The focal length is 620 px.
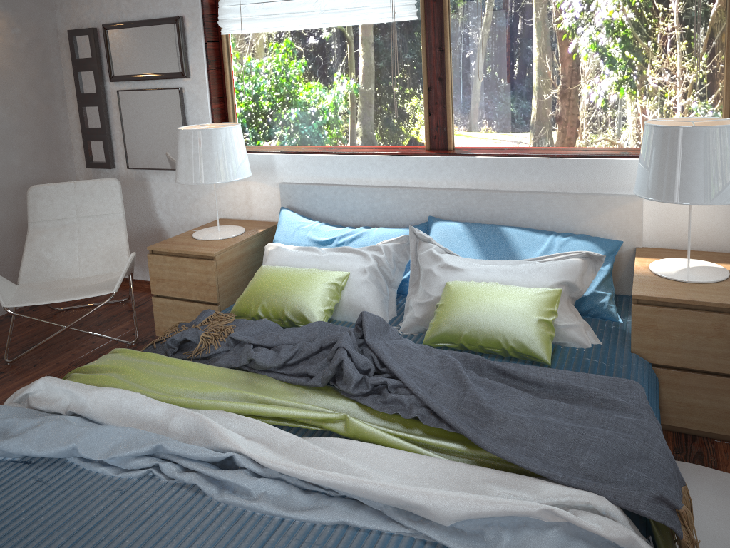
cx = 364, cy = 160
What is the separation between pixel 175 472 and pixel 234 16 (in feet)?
8.42

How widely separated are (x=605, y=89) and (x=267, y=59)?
1.85m

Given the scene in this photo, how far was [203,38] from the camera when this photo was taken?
362cm

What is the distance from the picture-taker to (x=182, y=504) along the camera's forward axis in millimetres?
1583

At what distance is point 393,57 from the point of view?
329cm

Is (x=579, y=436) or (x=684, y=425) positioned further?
(x=684, y=425)

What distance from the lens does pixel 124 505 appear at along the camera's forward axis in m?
1.59

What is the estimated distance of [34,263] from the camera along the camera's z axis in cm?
344

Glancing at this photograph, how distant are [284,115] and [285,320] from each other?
1399mm

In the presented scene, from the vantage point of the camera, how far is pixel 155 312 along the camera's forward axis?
10.6ft

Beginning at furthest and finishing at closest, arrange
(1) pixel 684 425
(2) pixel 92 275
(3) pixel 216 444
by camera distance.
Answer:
(2) pixel 92 275 → (1) pixel 684 425 → (3) pixel 216 444

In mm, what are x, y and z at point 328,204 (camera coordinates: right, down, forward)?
(-200, 236, 3392)

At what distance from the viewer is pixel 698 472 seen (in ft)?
6.57

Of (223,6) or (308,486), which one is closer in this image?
(308,486)

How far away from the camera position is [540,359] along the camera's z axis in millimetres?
2165

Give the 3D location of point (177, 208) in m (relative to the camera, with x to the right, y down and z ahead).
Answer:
(-1.18, 0.30, 3.90)

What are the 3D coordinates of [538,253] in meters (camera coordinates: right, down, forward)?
(0.76, 0.41, 2.73)

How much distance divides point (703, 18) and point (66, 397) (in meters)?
2.85

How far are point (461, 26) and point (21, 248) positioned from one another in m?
2.99

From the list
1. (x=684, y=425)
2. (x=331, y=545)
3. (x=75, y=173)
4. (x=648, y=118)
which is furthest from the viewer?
(x=75, y=173)

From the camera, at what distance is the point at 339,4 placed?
3.30m

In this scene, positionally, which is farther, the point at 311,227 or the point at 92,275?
the point at 92,275

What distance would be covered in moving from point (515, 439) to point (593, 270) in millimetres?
1142
